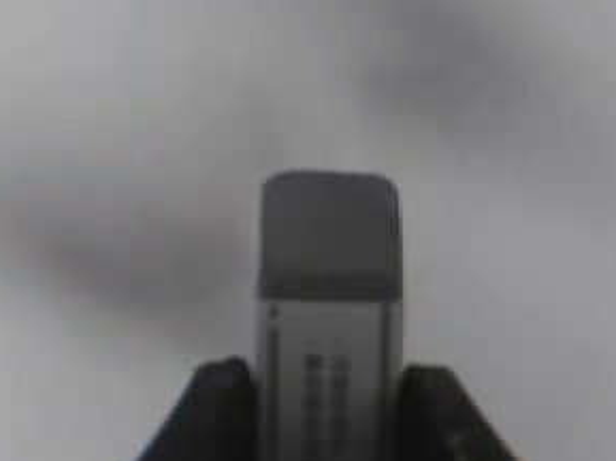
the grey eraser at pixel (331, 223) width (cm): 1.5
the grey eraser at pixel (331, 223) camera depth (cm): 11.2
